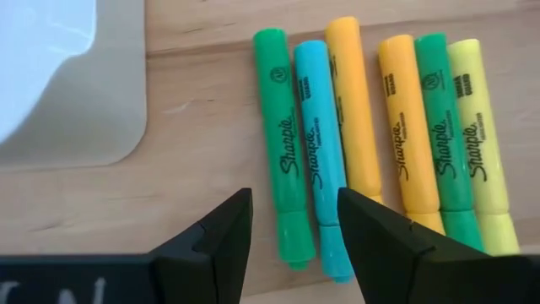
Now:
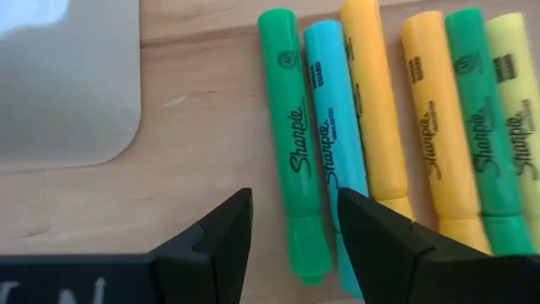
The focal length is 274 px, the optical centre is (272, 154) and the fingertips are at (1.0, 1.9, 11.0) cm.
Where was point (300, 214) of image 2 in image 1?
[288, 209]
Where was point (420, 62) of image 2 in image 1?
[394, 79]
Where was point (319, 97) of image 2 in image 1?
[306, 108]
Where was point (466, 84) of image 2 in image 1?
[431, 99]
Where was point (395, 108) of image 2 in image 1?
[371, 119]
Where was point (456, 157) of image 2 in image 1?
[422, 161]
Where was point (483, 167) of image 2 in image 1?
[444, 170]
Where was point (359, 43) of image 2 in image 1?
[342, 61]
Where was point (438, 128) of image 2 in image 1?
[407, 136]
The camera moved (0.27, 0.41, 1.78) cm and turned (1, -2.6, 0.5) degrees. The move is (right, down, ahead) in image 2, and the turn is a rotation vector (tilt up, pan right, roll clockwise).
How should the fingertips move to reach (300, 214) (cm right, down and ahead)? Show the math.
In image 1: (288, 209)
Lens distortion: small
Corrected for the turn = (288, 209) rotated by (-1, 2.6, -0.5) degrees = (301, 214)
Disparity in x = 301 - 300 = 1 px, too small to triangulate
Depth ≈ 11.8 cm
Right of the camera = (x - centre x) · depth / focal length = (300 - 272) · 11.8 / 274 = 1.2 cm
Down from the camera = (y - centre y) · depth / focal length = (214 - 154) · 11.8 / 274 = 2.6 cm
From the fingertips = (right, down, depth) - fingertips = (1.2, 2.6, 11.8) - (1.0, 1.9, 11.0) = (0.2, 0.7, 0.8) cm
Between the fingers? maybe
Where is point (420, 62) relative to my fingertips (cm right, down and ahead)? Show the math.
In image 1: (394, 79)
Lens distortion: small
Corrected for the turn = (394, 79) rotated by (-1, 2.6, -0.5) degrees = (408, 81)
Disparity in y = 81 - 62 = 19 px
Pixels from centre = 81 - 154 = -73 px
Depth = (focal length · move down - pixels from centre · move ahead) / disparity = (274 · 0.41 - (-73) · 1.78) / 19 = (112.34 - (-129.94)) / 19 = 242.28 / 19 = 12.8 cm
Right of the camera = (x - centre x) · depth / focal length = (420 - 272) · 12.8 / 274 = 6.9 cm
Down from the camera = (y - centre y) · depth / focal length = (62 - 154) · 12.8 / 274 = -4.3 cm
From the fingertips = (right, down, depth) - fingertips = (6.9, -4.3, 12.8) - (1.0, 1.9, 11.0) = (5.9, -6.2, 1.8) cm
Between the fingers? no
